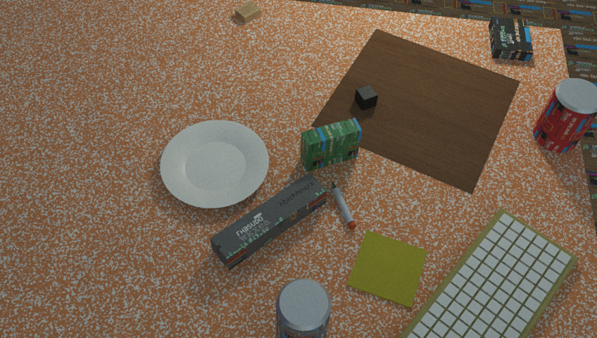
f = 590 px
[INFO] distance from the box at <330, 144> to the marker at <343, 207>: 9.9 cm
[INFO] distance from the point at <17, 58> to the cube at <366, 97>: 64.3 cm
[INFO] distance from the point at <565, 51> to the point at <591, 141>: 44.3 cm
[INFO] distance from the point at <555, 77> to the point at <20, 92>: 96.4 cm
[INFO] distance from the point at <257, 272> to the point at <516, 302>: 36.4 cm
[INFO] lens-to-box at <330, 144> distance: 90.8 cm
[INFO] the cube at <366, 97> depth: 100.3 cm
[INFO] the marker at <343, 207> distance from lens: 89.8 cm
